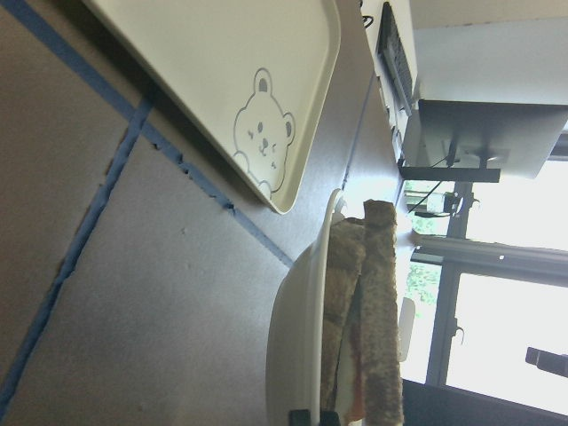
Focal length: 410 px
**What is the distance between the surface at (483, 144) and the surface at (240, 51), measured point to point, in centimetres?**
93.8

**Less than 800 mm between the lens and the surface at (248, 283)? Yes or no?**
yes

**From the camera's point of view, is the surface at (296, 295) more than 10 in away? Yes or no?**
no

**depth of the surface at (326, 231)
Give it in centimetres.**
19.3

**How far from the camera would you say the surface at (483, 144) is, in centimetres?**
109.6

